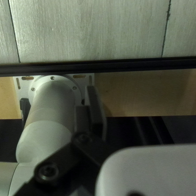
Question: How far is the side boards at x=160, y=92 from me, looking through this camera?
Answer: roughly 543 millimeters

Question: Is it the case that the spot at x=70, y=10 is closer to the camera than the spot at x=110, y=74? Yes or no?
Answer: yes

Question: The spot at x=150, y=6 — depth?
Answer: roughly 438 millimeters

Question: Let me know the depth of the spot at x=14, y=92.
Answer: roughly 527 millimeters

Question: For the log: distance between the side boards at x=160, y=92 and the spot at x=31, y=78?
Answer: roughly 298 millimeters

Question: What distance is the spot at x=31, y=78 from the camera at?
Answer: roughly 508 millimeters

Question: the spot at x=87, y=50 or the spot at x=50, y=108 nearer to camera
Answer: the spot at x=50, y=108

